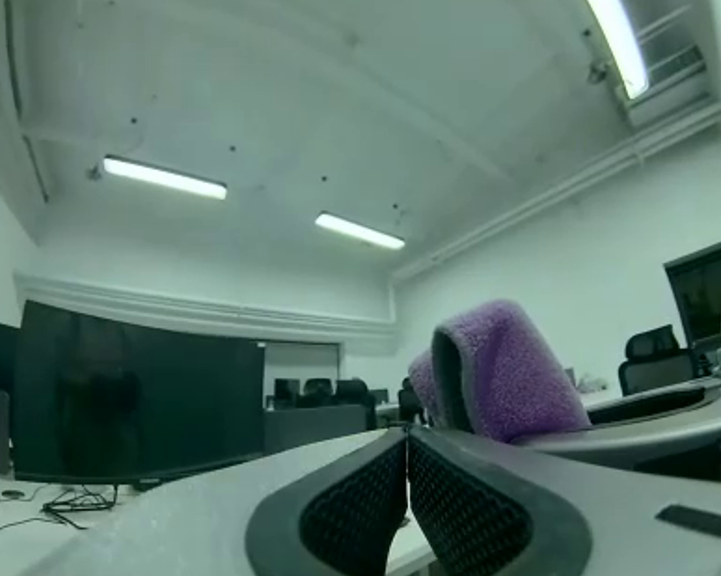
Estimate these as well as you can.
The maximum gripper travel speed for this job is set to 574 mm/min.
**From the point at (623, 129), how far is the point at (436, 96)? (in meters) Digits only.**
2.22

**camera to the purple cloth near (513, 371) distance pls
(in meters) Digits only.**
0.09

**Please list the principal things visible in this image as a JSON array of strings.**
["gripper fingers", "purple cloth", "black screen", "office chairs", "ceiling lights", "cables", "white walls"]

**Compute the norm of the vector from the point at (293, 364) to the point at (250, 207). (in meters) Digits only.**
2.32

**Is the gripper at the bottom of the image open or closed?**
The gripper is closed, with the tips of its fingers meeting.

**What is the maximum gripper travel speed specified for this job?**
The maximum gripper travel speed specified is 574 mm/min.

**Say how far the point at (544, 198) is from the purple cloth near (513, 371). (in meters) Digits only.**
3.47

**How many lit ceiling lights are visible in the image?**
Three lit ceiling lights are visible.

